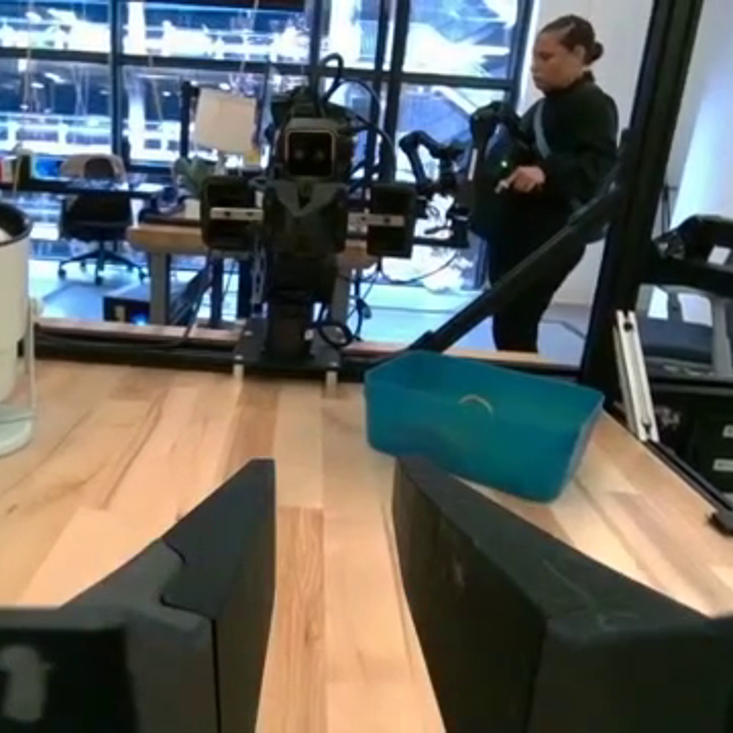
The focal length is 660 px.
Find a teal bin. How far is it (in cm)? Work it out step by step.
Location: (495, 420)
Opposite edges: (365, 395), (583, 449)
Size in pixels = √((583 - 365)² + (449 - 395)²) = 225 px
Real size ≈ 17.9 cm
Distance from the camera = focal length · real size / size in pixels = 660 · 17.9 / 225 = 52.5 cm
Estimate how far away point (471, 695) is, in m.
0.08
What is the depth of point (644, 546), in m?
0.47
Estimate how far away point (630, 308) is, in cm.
72.4
